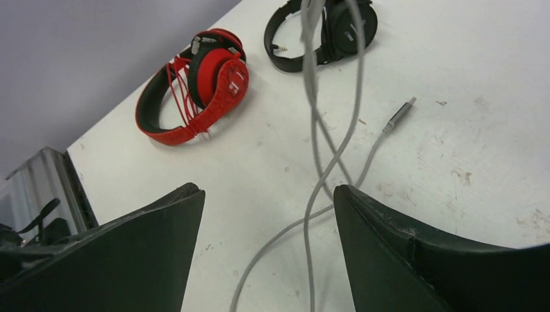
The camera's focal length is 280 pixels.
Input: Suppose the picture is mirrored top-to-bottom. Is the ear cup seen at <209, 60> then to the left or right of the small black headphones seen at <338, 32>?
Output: Left.
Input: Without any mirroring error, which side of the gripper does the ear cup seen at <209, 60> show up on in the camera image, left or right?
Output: Left.
